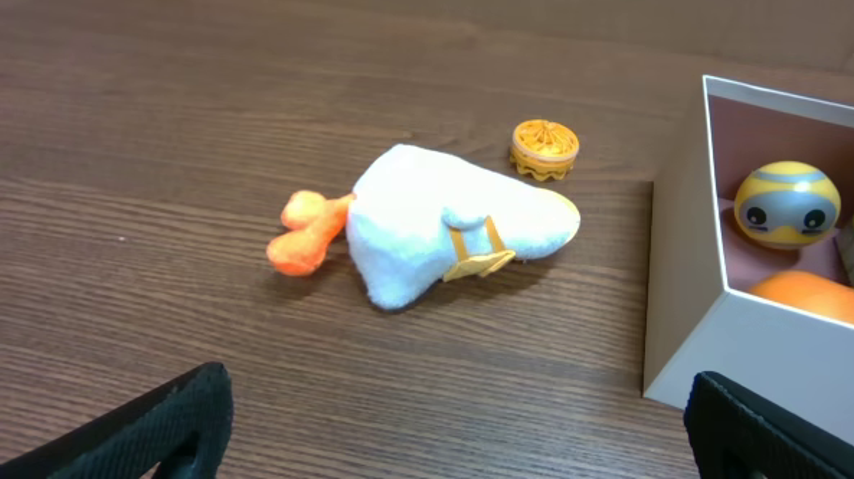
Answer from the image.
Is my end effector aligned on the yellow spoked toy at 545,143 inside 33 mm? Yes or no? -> No
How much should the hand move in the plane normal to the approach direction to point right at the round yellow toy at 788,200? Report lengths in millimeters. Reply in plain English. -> Aligning the claw with the round yellow toy at 788,200 in the gripper's frame takes 205 mm right and 44 mm down.
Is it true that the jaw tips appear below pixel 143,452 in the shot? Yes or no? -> No.
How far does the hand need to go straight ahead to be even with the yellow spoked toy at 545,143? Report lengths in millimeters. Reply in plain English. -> The remaining forward travel before the fingers are even with the yellow spoked toy at 545,143 is 279 mm.
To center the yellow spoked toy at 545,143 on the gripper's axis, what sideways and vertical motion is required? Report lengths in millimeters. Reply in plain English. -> The in-plane displacement from the gripper axis to the yellow spoked toy at 545,143 amounts to 63 mm right and 32 mm down.
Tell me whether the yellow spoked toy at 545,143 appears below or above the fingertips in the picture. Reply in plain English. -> The yellow spoked toy at 545,143 appears above the fingertips in the picture.
